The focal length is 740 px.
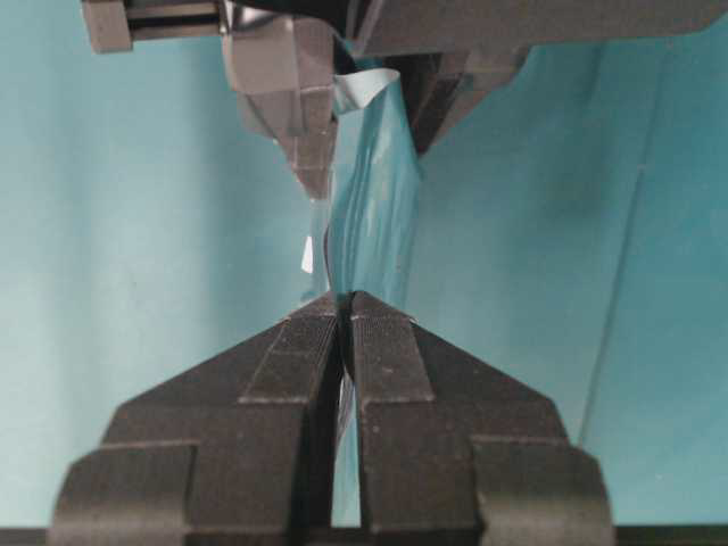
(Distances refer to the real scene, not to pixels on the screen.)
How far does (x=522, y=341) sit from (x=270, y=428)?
29.7 cm

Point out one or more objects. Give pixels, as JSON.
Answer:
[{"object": "bag", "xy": [371, 193]}]

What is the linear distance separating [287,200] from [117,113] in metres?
0.076

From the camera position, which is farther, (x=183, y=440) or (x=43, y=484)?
(x=43, y=484)

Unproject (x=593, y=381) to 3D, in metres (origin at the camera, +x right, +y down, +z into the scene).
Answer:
(0.122, 0.051, 0.385)

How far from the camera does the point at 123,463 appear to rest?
7.9 centimetres

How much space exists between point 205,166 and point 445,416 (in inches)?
9.40

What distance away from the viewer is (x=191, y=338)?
34.0 centimetres

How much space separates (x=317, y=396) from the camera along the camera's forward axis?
4.14 inches

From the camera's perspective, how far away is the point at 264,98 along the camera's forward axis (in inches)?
7.23

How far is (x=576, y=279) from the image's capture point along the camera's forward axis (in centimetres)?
35.4

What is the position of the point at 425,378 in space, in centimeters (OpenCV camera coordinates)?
(0.9, 1.3, 9.8)

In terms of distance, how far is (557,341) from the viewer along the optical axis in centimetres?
37.0

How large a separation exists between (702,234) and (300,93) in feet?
0.809

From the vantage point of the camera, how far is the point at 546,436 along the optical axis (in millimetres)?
80

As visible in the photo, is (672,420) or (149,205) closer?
(149,205)

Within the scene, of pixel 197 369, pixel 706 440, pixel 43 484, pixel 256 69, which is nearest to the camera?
pixel 197 369

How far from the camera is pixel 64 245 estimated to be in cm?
31.1
